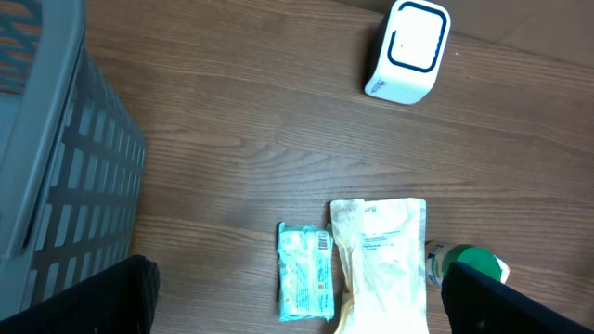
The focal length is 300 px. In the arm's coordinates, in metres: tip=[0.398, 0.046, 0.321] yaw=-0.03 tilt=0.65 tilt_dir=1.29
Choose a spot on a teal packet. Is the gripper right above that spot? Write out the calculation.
Teal packet: at (306, 241)
Spot straight below the gripper: (252, 231)
Offset right in the image ≈ 0.070 m
Offset up in the image ≈ -0.013 m
Image right, in the arm's axes = (cos(yaw), sin(yaw)) = (cos(-0.03), sin(-0.03)) = (1.000, -0.030)
Image up, in the arm's axes = (-sin(yaw), cos(yaw)) = (0.030, 1.000)
Move = offset right * image right + offset up * image up = 0.070 * (1.000, -0.030) + (-0.013) * (0.030, 1.000) = (0.070, -0.015) m
New position = tip + move = (0.398, 0.046) + (0.070, -0.015) = (0.468, 0.031) m
Distance to move = sqrt(0.070^2 + (-0.015)^2) = 0.072 m
Lined up (within 0.02 m)? 0.072 >= 0.02, so no
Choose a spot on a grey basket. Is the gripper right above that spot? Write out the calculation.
Grey basket: at (72, 140)
Spot straight below the gripper: (252, 231)
Offset right in the image ≈ -0.121 m
Offset up in the image ≈ 0.063 m
Image right, in the arm's axes = (cos(yaw), sin(yaw)) = (cos(-0.03), sin(-0.03)) = (1.000, -0.030)
Image up, in the arm's axes = (-sin(yaw), cos(yaw)) = (0.030, 1.000)
Move = offset right * image right + offset up * image up = -0.121 * (1.000, -0.030) + 0.063 * (0.030, 1.000) = (-0.119, 0.067) m
New position = tip + move = (0.398, 0.046) + (-0.119, 0.067) = (0.279, 0.113) m
Distance to move = sqrt((-0.119)^2 + 0.067^2) = 0.137 m
Lined up (within 0.02 m)? 0.137 >= 0.02, so no
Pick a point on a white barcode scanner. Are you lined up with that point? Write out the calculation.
White barcode scanner: at (413, 29)
Spot straight below the gripper: (252, 231)
Offset right in the image ≈ 0.206 m
Offset up in the image ≈ 0.276 m
Image right, in the arm's axes = (cos(yaw), sin(yaw)) = (cos(-0.03), sin(-0.03)) = (1.000, -0.030)
Image up, in the arm's axes = (-sin(yaw), cos(yaw)) = (0.030, 1.000)
Move = offset right * image right + offset up * image up = 0.206 * (1.000, -0.030) + 0.276 * (0.030, 1.000) = (0.214, 0.270) m
New position = tip + move = (0.398, 0.046) + (0.214, 0.270) = (0.612, 0.316) m
Distance to move = sqrt(0.214^2 + 0.270^2) = 0.345 m
Lined up (within 0.02 m)? 0.345 >= 0.02, so no
